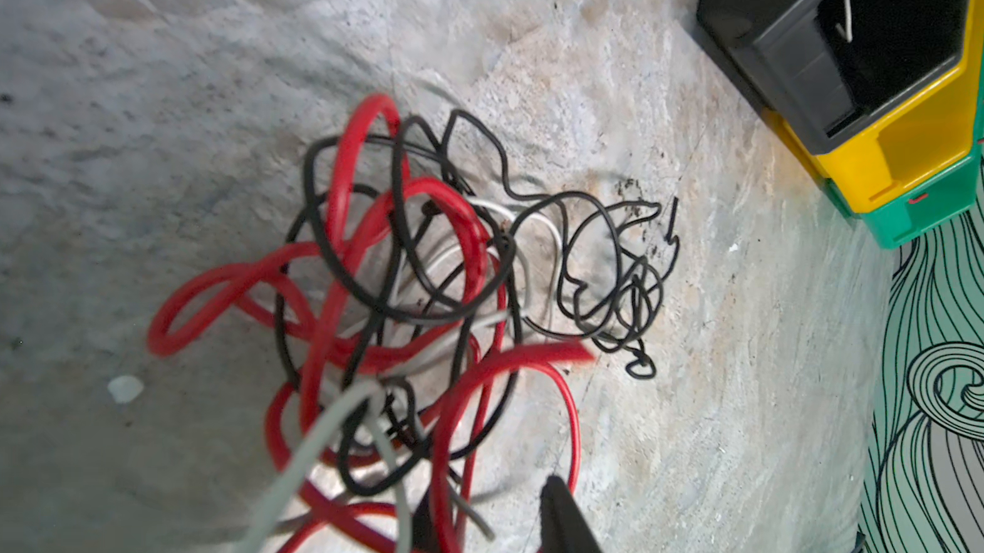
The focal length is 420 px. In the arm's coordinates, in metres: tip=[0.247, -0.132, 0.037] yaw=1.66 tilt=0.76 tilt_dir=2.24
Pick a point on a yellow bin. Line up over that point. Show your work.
Yellow bin: pixel (919, 141)
Going straight down, the gripper lands at: (417, 436)
Error right in the image ≈ 0.364 m
Error up in the image ≈ 0.108 m
Image right, in the arm's axes = (cos(yaw), sin(yaw)) = (cos(1.66), sin(1.66)) = (-0.089, 0.996)
Image up, in the arm's axes = (-sin(yaw), cos(yaw)) = (-0.996, -0.089)
Move = error right · image right + error up · image up = 0.364 · (-0.089, 0.996) + 0.108 · (-0.996, -0.089) = (-0.140, 0.353) m
Goal = tip + move = (0.247, -0.132) + (-0.140, 0.353) = (0.107, 0.221) m
Distance to move = √((-0.140)² + 0.353²) = 0.380 m
Lined up before the move (within 0.02 m)? 0.380 ≥ 0.02, so no
